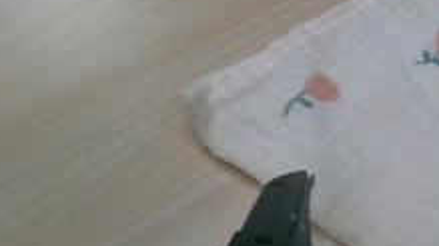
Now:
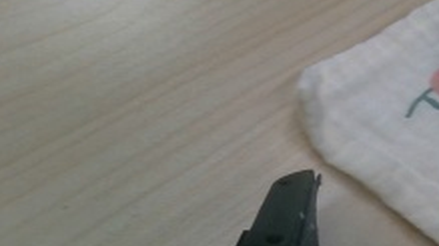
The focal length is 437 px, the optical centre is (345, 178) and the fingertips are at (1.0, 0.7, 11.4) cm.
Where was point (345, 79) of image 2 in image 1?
[232, 87]
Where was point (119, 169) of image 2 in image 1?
[33, 169]
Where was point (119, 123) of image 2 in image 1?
[34, 132]
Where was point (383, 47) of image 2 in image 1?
[267, 59]
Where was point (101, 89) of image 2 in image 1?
[19, 104]
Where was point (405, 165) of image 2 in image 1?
[280, 153]
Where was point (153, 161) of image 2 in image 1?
[64, 161]
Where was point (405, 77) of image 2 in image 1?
[285, 83]
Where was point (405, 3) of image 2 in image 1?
[291, 22]
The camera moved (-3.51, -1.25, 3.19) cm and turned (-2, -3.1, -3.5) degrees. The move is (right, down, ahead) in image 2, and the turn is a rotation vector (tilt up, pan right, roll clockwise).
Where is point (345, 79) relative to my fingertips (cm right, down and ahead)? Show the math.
Match in image 1: (232, 87)
Lens distortion: small
Without the rotation = (232, 87) rotated by (2, 3.1, 3.5) degrees = (262, 66)
Shift in x = 262 - 345 = -83 px
Pixels from centre = 262 - 345 = -83 px
Depth = (focal length * move right - pixels from centre * move ahead) / shift = (437 * (-3.51) - (-83) * 3.19) / (-83) = (-1533.87 - (-264.77)) / (-83) = -1269.1 / (-83) = 15.3 cm
Right of the camera = (x - centre x) * depth / focal length = (345 - 345) * 15.3 / 437 = 0.0 cm
Down from the camera = (y - centre y) * depth / focal length = (79 - 178) * 15.3 / 437 = -3.5 cm
From the fingertips = (right, down, depth) - fingertips = (0.0, -3.5, 15.3) - (1.0, 0.7, 11.4) = (-1.0, -4.2, 3.9) cm
Between the fingers? no
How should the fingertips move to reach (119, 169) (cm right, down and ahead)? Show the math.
Match in image 1: (33, 169)
Lens distortion: small
Without the rotation = (33, 169) rotated by (2, 3.1, 3.5) degrees = (68, 137)
Shift in x = 68 - 119 = -51 px
Pixels from centre = 68 - 345 = -277 px
Depth = (focal length * move right - pixels from centre * move ahead) / shift = (437 * (-3.51) - (-277) * 3.19) / (-51) = (-1533.87 - (-883.63)) / (-51) = -650.24 / (-51) = 12.7 cm
Right of the camera = (x - centre x) * depth / focal length = (119 - 345) * 12.7 / 437 = -6.6 cm
Down from the camera = (y - centre y) * depth / focal length = (169 - 178) * 12.7 / 437 = -0.3 cm
From the fingertips = (right, down, depth) - fingertips = (-6.6, -0.3, 12.7) - (1.0, 0.7, 11.4) = (-7.6, -1.0, 1.3) cm
Between the fingers? no
